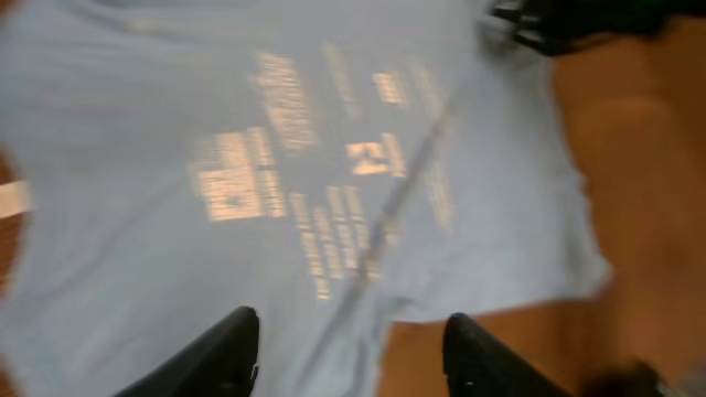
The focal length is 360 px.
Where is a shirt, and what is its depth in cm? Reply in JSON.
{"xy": [221, 254], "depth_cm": 33.3}
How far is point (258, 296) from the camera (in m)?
0.336
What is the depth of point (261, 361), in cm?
32.3
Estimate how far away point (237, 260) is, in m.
0.337
